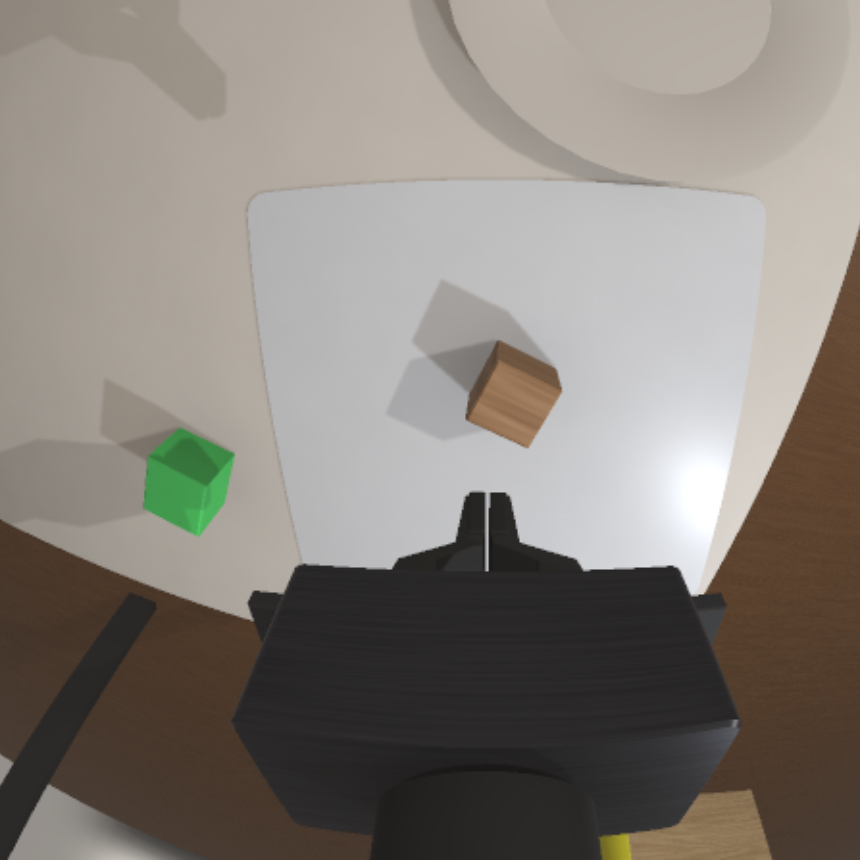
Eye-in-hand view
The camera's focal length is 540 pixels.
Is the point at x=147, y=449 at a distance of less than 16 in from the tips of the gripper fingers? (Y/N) Y
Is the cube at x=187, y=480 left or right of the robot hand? left
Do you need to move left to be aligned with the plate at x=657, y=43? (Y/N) N
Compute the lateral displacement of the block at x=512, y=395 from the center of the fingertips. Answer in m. right 0.012 m
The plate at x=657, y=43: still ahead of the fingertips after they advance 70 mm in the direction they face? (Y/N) Y
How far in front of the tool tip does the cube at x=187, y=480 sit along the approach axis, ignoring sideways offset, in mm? 97 mm
